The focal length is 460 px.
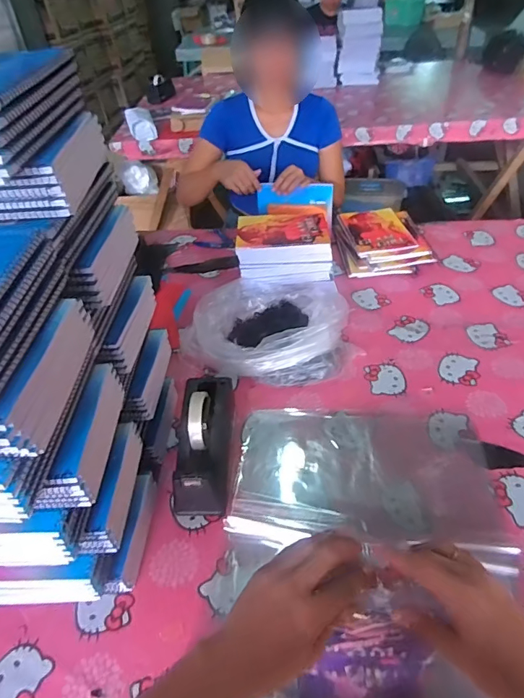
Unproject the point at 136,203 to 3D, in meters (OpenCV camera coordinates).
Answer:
(-0.742, -0.864, 2.698)

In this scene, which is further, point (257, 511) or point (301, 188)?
point (301, 188)

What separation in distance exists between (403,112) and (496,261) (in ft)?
5.088

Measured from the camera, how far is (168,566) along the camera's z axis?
655mm

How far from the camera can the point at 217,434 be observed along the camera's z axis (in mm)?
725

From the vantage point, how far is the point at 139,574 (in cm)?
64.9

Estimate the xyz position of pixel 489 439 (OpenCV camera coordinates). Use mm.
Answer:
(377, 150, 759)

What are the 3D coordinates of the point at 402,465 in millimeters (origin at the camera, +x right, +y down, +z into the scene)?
(227, 188, 741)

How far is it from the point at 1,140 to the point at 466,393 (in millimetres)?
791

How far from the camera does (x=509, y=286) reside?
106.5 cm

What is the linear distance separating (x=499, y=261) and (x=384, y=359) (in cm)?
49.3

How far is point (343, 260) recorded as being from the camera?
118.9cm

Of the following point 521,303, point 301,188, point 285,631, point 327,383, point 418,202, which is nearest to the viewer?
point 285,631

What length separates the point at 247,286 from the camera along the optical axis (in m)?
1.013

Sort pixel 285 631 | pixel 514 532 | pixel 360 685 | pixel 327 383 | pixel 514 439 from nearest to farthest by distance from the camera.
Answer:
pixel 285 631 < pixel 360 685 < pixel 514 532 < pixel 514 439 < pixel 327 383

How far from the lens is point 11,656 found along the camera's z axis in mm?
587

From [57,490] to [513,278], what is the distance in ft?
3.560

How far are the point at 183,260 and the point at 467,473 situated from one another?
2.903ft

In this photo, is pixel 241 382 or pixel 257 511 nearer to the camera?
pixel 257 511

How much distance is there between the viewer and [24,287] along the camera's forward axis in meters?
0.390

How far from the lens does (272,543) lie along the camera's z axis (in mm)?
658

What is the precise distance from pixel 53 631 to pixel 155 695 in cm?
31.1

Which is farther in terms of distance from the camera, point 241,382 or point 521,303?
point 521,303
